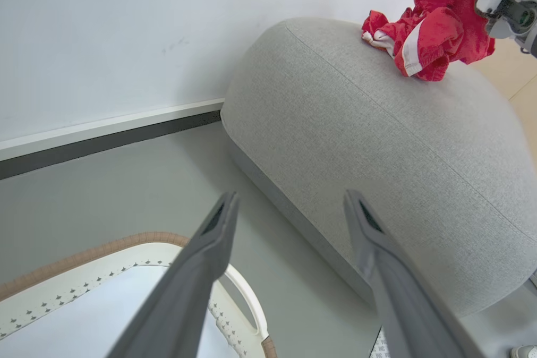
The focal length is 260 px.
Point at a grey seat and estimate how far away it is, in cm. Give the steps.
Pixel: (338, 125)
Edge pixels: (274, 26), (516, 288)
Apparent span = sqrt((516 - 274)^2 + (288 - 26)^2) = 357 px
True span ≈ 52.2 cm
Depth = focal length * true span / apparent span = 260 * 52.2 / 357 = 38.0 cm
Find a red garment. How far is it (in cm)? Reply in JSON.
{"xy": [436, 35], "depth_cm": 34.4}
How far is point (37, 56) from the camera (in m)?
0.316
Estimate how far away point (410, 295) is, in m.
0.062
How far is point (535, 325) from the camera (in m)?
0.757
